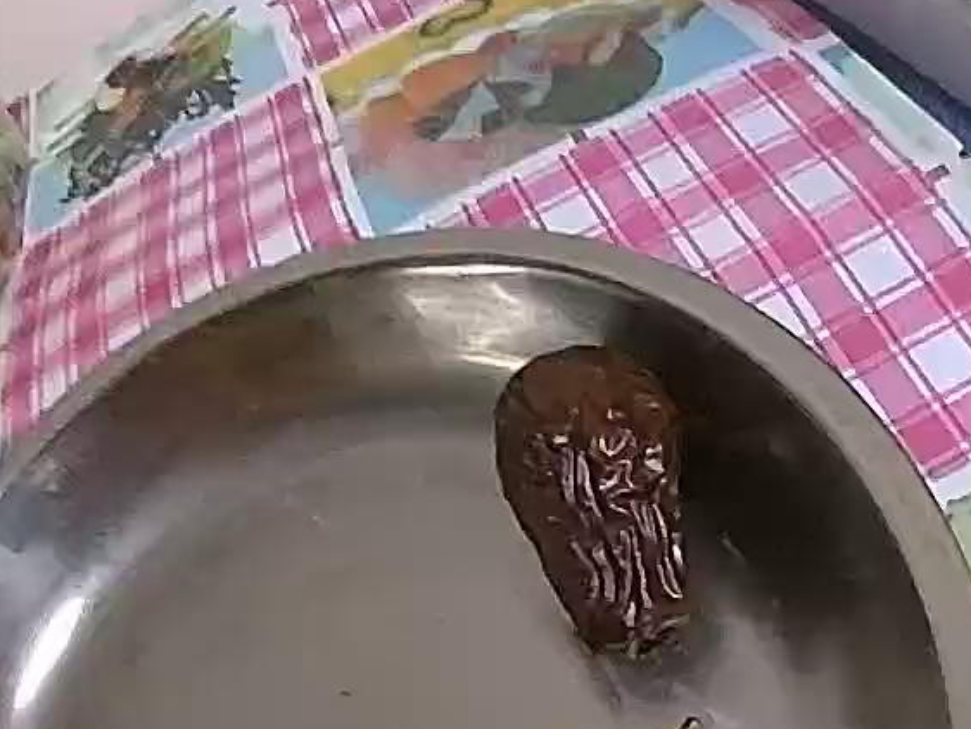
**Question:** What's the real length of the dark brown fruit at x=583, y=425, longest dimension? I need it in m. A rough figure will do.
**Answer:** Approx. 0.05 m.

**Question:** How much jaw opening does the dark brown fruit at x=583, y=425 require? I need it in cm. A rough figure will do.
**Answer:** Approx. 3 cm.

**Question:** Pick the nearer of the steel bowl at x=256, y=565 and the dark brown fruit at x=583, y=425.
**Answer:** The dark brown fruit.

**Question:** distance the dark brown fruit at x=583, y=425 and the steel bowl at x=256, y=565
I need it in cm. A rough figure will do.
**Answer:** Approx. 9 cm.

